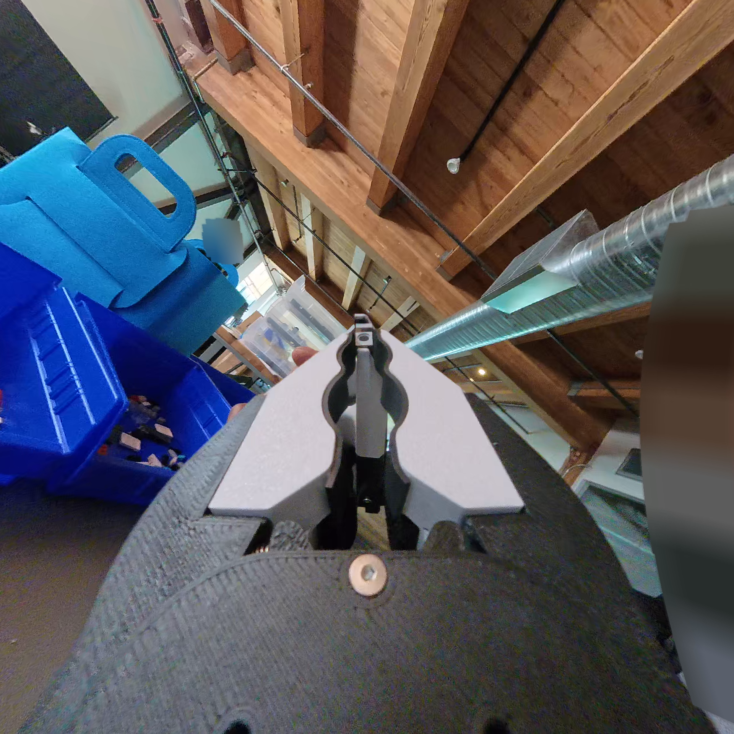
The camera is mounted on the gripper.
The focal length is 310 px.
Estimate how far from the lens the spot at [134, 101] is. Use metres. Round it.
3.7 metres

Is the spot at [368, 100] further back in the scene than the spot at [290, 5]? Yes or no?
Yes

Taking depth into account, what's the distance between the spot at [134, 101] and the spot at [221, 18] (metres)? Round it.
1.4 metres

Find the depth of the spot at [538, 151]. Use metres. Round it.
2.3 metres

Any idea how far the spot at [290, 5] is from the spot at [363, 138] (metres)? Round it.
1.2 metres

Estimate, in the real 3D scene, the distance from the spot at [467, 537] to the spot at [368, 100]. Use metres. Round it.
4.0 metres

